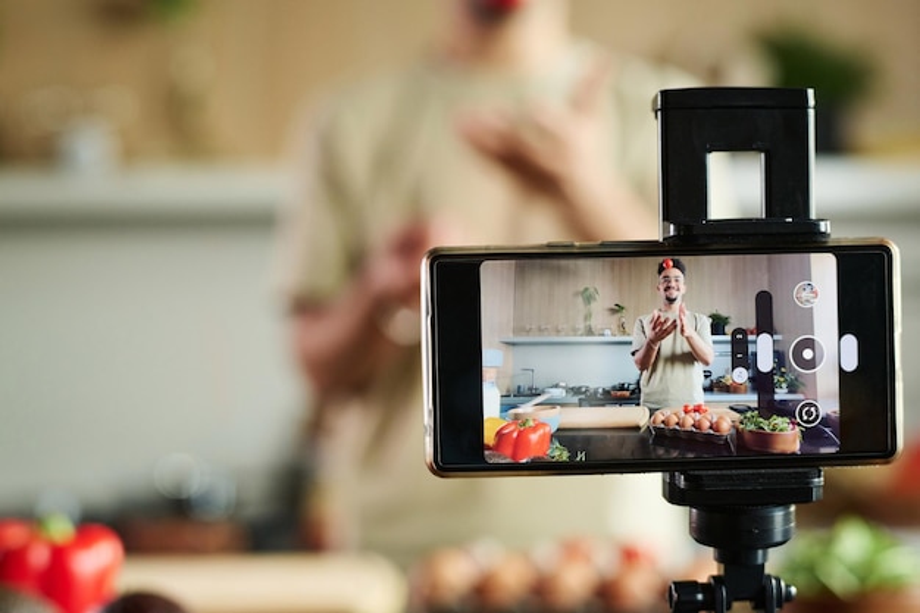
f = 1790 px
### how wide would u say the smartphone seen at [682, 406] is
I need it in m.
about 0.088 metres

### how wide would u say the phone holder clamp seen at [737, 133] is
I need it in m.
about 0.064 metres

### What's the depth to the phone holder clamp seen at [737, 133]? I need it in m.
about 0.690 metres

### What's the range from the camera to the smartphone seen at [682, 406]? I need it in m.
about 0.699 metres

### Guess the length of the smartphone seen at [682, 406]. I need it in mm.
about 184 millimetres

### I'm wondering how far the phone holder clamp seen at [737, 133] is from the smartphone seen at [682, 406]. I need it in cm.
about 10.8 centimetres

